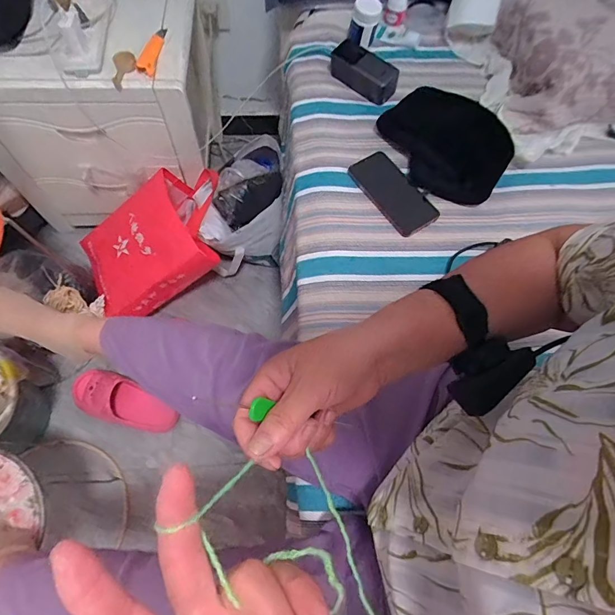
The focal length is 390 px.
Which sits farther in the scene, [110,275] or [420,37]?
[110,275]

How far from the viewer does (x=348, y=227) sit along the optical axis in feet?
2.140

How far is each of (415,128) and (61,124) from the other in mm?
784

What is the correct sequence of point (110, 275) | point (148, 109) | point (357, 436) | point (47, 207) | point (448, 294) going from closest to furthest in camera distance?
point (448, 294), point (357, 436), point (148, 109), point (110, 275), point (47, 207)

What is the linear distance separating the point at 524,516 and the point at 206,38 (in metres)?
1.365

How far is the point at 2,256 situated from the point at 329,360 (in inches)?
45.58

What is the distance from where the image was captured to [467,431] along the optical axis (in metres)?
0.367

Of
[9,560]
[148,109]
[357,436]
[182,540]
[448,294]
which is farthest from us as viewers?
[148,109]

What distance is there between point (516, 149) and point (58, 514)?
1.250 m

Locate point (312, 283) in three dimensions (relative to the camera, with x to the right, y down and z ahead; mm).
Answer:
(8, -38, 619)

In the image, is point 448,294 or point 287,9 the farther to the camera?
point 287,9

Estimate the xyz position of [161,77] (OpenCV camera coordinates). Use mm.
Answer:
(-310, -487, 836)

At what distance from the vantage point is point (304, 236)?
643 millimetres

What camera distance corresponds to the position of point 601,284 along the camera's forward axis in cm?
30.1

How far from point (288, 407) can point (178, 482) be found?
0.092 m

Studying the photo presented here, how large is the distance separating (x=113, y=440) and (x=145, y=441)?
0.074m

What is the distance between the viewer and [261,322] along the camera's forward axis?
113.6cm

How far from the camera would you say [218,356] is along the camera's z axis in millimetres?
504

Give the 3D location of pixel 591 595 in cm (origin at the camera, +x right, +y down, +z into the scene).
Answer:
(13.6, 13.8, 18.8)

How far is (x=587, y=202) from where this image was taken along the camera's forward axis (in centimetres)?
76.1

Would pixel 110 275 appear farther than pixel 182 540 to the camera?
Yes

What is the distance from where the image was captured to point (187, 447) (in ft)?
3.267

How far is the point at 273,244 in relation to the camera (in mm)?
1096
